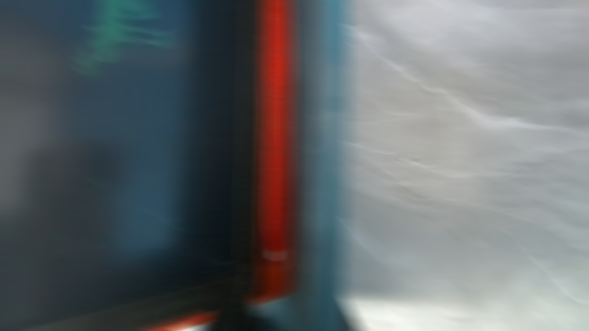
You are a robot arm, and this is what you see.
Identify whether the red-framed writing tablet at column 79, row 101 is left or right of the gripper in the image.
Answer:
Left
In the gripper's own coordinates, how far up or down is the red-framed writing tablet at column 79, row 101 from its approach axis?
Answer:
2 inches up
